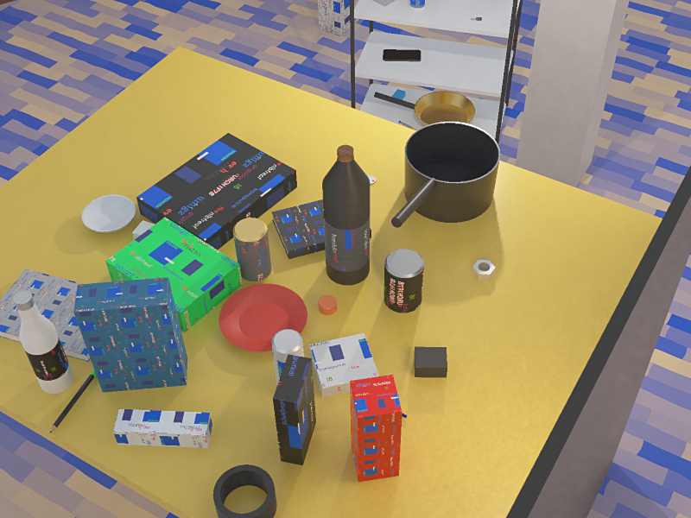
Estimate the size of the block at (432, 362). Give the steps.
True span ≈ 5.7 cm
Opposite edges: (415, 362), (446, 362)
Apparent span = 446 − 415 = 31 px
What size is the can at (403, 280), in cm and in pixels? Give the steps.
True span ≈ 12.5 cm
Opposite edges: (402, 313), (404, 249)
Apparent span = √((404 − 402)² + (313 − 249)²) = 64 px
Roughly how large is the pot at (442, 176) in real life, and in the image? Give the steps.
True span ≈ 18.9 cm
Opposite edges: (405, 170), (494, 186)
Apparent span = √((494 − 405)² + (186 − 170)²) = 90 px
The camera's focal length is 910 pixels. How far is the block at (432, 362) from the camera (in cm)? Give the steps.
Depth = focal length × true span / apparent span = 910 × 5.7 / 31 = 167.3 cm
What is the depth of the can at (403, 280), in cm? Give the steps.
Depth = focal length × true span / apparent span = 910 × 12.5 / 64 = 177.7 cm
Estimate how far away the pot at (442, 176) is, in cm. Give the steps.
Depth = focal length × true span / apparent span = 910 × 18.9 / 90 = 191.1 cm
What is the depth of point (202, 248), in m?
1.809
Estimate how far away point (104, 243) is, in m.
1.908
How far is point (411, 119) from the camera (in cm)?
364.0
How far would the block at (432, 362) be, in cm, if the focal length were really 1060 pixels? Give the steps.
Depth = focal length × true span / apparent span = 1060 × 5.7 / 31 = 194.9 cm
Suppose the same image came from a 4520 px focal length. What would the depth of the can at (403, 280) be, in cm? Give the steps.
Depth = focal length × true span / apparent span = 4520 × 12.5 / 64 = 882.8 cm
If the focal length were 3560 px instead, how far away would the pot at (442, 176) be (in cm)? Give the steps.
Depth = focal length × true span / apparent span = 3560 × 18.9 / 90 = 747.6 cm
